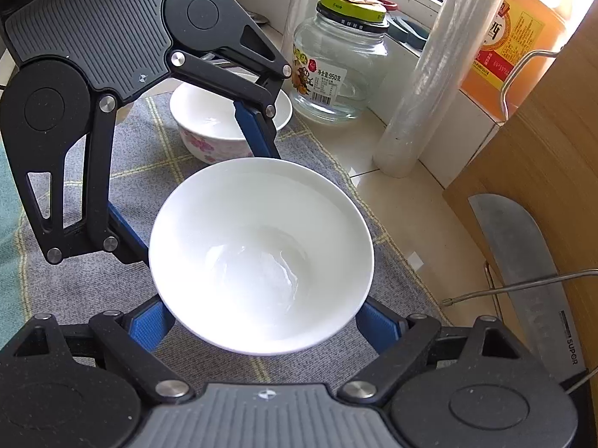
Does the orange oil bottle need to move down or up in the image so that it reaches the cleaver?
=> down
The plain white bowl at x=260, y=255 is fixed in place; which horizontal direction should the orange oil bottle be shifted to reach it?
=> left
Is the plain white bowl at x=260, y=255 narrower than a width of 5 cm?
=> no
Picture-wise, is the orange oil bottle up or down from the plain white bowl at x=260, y=255?
=> up
hey, in this photo is the orange oil bottle on the left or right side of the grey checked cloth at x=77, y=267?
=> right
